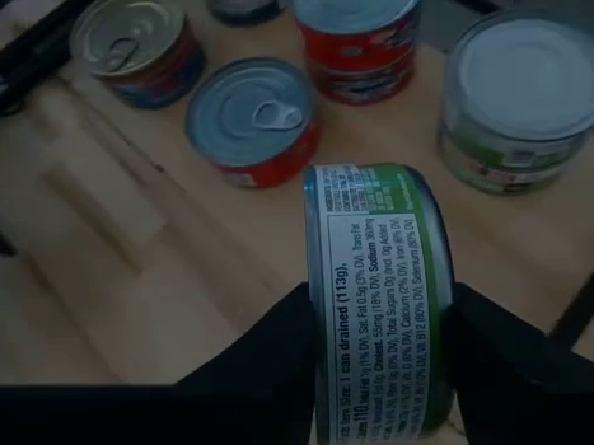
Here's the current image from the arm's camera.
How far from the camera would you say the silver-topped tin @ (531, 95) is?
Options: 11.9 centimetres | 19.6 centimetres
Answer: 19.6 centimetres
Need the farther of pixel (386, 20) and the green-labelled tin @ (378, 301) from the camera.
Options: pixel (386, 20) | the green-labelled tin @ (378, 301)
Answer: pixel (386, 20)
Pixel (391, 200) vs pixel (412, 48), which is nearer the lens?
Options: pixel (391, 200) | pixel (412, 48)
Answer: pixel (391, 200)
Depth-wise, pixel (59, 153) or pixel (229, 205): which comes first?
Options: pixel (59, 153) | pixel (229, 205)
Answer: pixel (229, 205)
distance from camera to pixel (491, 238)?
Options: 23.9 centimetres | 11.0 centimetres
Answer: 23.9 centimetres
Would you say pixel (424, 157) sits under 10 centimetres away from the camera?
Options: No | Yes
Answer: No
